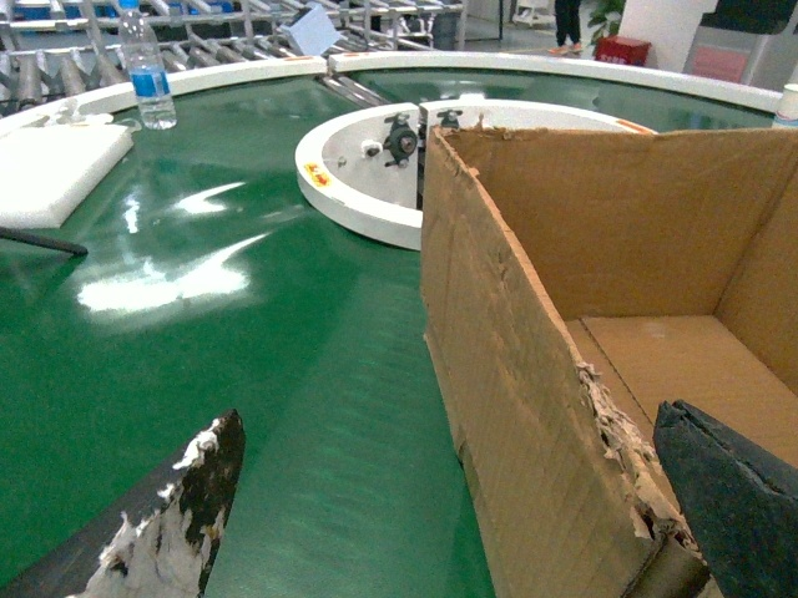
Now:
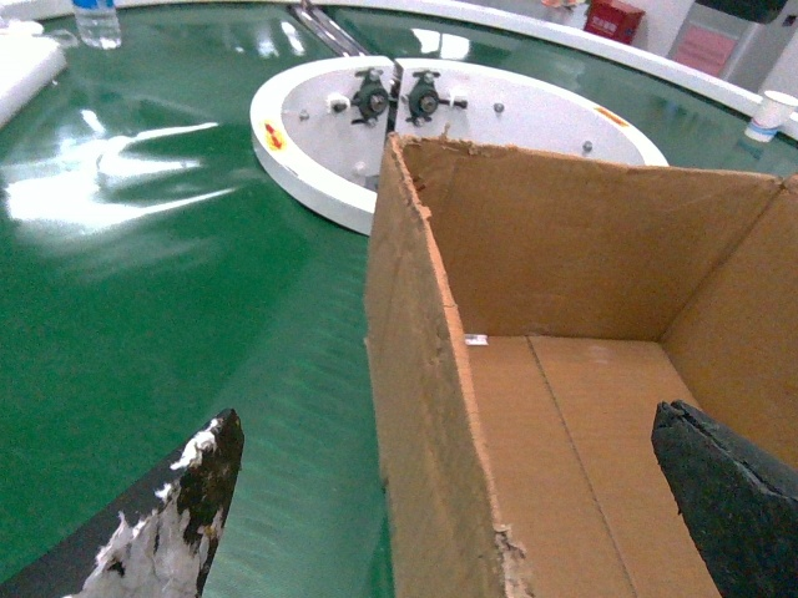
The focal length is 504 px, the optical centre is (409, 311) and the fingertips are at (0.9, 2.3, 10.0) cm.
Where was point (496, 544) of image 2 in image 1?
[581, 380]
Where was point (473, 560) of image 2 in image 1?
[560, 419]
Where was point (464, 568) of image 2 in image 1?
[554, 435]
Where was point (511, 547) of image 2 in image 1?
[595, 380]
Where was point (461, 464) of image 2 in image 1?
[539, 344]
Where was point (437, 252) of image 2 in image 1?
[489, 198]
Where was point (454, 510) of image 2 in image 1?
[537, 395]
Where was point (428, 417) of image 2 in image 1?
[499, 342]
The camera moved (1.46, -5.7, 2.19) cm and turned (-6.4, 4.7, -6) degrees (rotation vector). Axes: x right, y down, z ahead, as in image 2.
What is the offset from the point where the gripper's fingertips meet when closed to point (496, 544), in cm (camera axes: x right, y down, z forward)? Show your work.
In image 1: (581, 380)
Lens distortion: small
Corrected for the turn = (581, 380) rotated by (6.4, -4.7, 6) degrees = (530, 337)
Disparity in y = 337 − 544 = -207 px
Pixels from centre = 337 − 311 = 26 px
Depth = (focal length × move down − pixels from centre × move ahead) ÷ disparity = (504 × (-5.7) − 26 × 2.19) ÷ (-207) = (-2872.8 − 56.94) ÷ (-207) = -2929.74 ÷ (-207) = 14.2 cm
Right of the camera = (x − centre x) × depth ÷ focal length = (496 − 409) × 14.2 ÷ 504 = 2.5 cm
Down from the camera = (y − centre y) × depth ÷ focal length = (544 − 311) × 14.2 ÷ 504 = 6.6 cm
From the fingertips = (right, down, depth) − fingertips = (2.5, 6.6, 14.2) − (0.9, 2.3, 10.0) = (1.6, 4.3, 4.2) cm
Would the fingertips close on that exact spot? no
